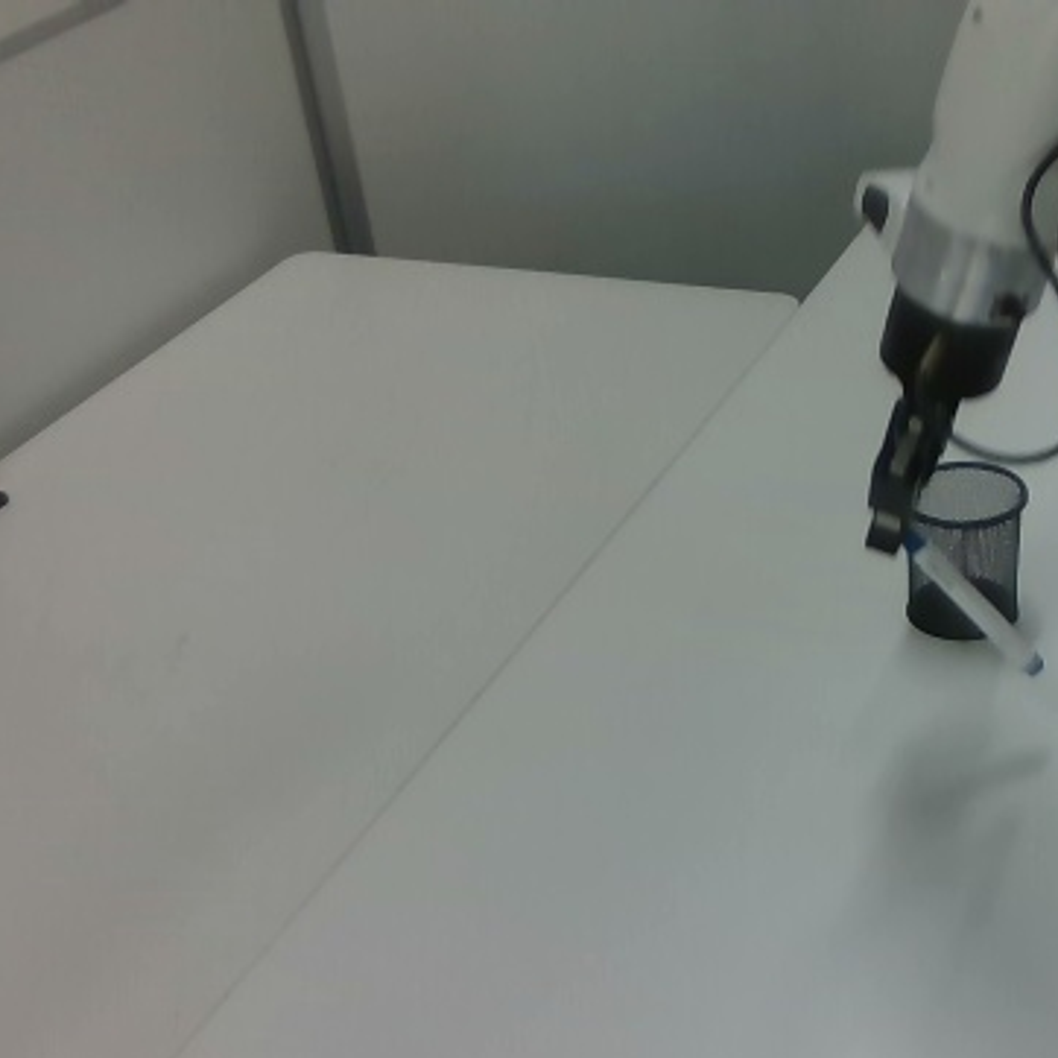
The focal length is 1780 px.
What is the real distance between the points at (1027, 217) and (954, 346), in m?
0.085
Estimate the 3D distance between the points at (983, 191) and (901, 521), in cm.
23.0
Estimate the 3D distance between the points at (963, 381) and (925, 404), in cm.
2.6
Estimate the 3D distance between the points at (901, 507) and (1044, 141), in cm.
23.3
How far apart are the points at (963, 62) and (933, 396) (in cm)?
18.5
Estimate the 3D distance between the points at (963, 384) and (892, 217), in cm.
9.9
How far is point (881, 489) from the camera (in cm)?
103.5
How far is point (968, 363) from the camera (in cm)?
99.0
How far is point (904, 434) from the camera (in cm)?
101.6
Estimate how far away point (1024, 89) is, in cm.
87.8
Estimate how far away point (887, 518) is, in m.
1.084
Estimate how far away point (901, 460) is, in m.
1.010
